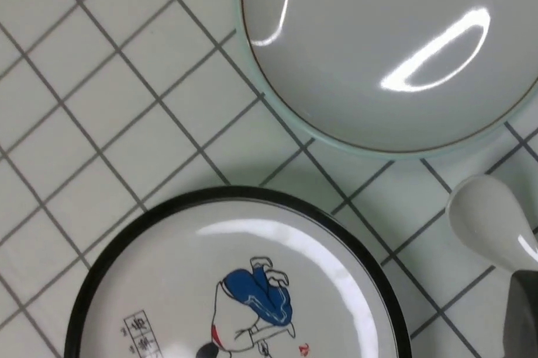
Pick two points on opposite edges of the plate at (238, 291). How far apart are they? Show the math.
Physical size ≈ 16.6 cm
Opposite edges: (83, 283), (388, 283)
Size in the image = 388 − 83 = 305 px
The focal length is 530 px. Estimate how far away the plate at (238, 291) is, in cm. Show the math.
Distance = focal length × physical size / size in the image = 530 × 16.6 / 305 = 28.8 cm
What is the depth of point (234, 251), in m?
0.30
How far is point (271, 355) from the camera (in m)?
0.29
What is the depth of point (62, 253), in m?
0.32
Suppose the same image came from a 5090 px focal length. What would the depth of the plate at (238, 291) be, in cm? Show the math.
Distance = focal length × physical size / size in the image = 5090 × 16.6 / 305 = 277.0 cm
